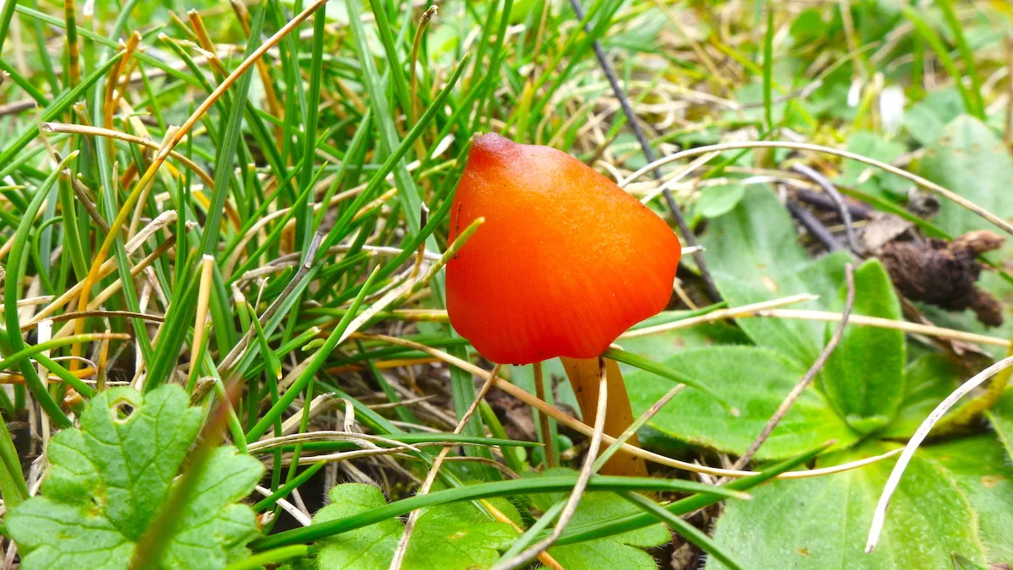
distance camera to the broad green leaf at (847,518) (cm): 12
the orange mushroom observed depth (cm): 10
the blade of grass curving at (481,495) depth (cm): 9
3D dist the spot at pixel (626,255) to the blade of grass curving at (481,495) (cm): 3
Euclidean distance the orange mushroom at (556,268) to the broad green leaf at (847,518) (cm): 5
